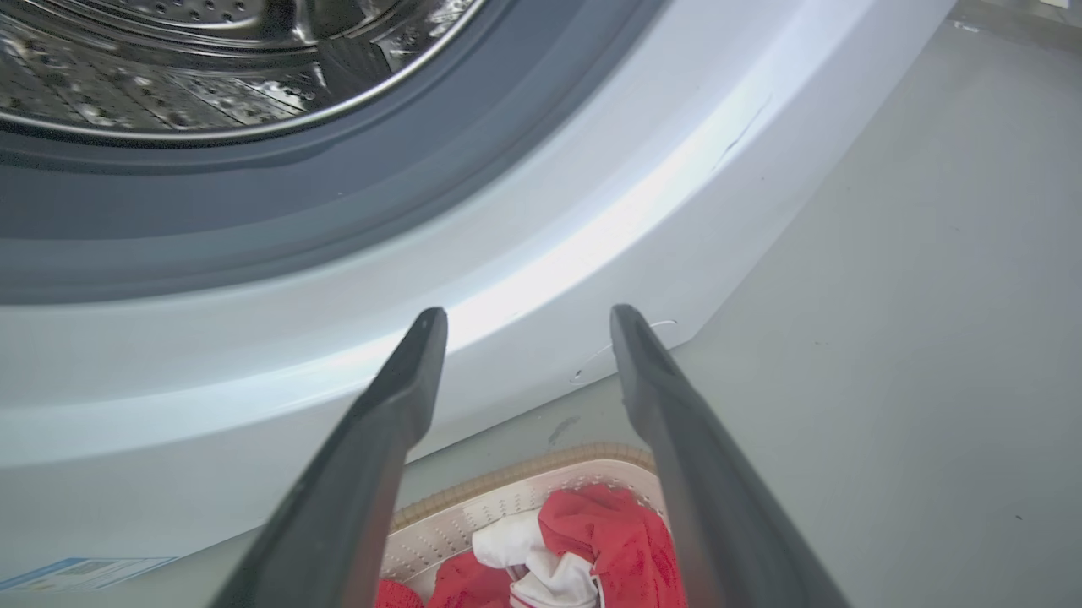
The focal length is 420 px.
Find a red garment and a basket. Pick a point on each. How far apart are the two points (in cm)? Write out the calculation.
Red garment: pixel (598, 526), depth: about 31.3 cm
Basket: pixel (584, 471), depth: about 31.3 cm
Offset across the image: about 4.3 cm
Depth offset = 31.3 - 31.3 = 0.0 cm
Distance = sqrt(offset across the image^2 + depth offset^2) = sqrt(4.3^2 + 0.0^2) = 4.3 cm
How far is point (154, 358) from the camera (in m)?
0.185
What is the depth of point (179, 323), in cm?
17.8
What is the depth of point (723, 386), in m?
0.478
